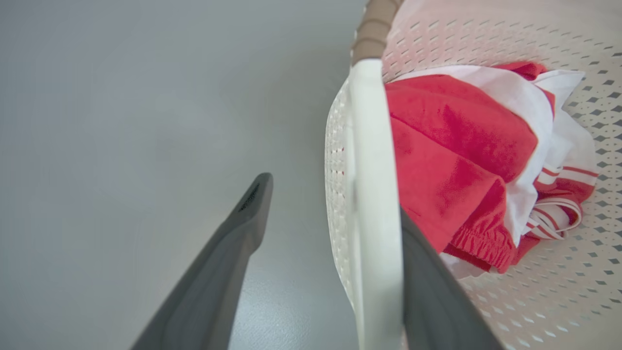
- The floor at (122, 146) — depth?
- approx. 19.6cm
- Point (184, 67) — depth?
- approx. 19.7cm
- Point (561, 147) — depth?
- approx. 18.7cm
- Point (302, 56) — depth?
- approx. 20.9cm
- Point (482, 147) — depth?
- approx. 14.8cm
